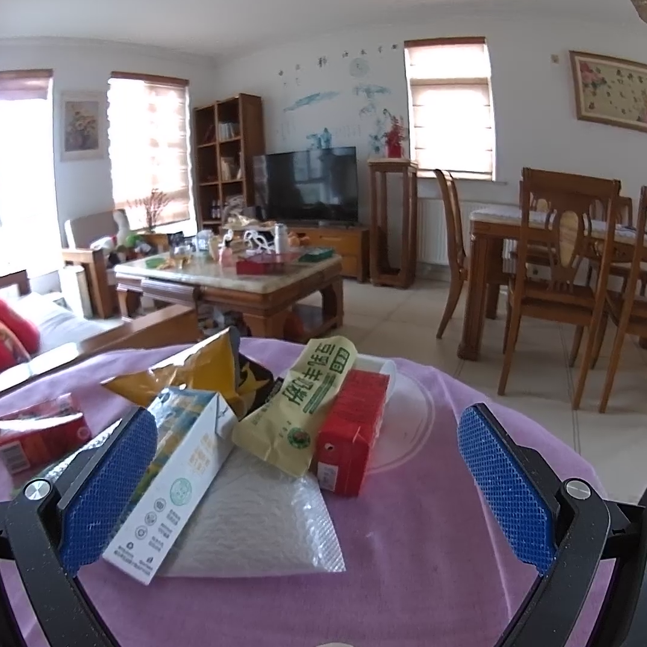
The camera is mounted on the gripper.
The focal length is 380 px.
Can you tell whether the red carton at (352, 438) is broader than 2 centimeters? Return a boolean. true
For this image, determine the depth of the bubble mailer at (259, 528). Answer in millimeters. 188 millimeters
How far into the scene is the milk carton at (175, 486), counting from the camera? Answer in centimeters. 18.6 centimeters
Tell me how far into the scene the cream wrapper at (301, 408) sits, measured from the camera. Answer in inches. 9.6 inches
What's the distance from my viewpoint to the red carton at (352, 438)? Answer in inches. 8.5 inches
